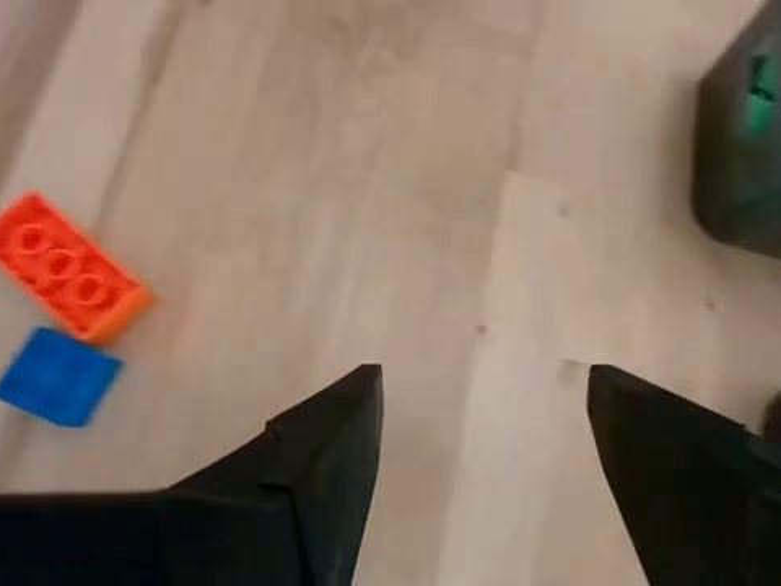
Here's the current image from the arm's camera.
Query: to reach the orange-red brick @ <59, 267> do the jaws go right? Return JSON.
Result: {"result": false}
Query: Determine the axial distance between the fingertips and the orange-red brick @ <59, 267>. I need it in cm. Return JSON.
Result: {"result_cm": 11.8}
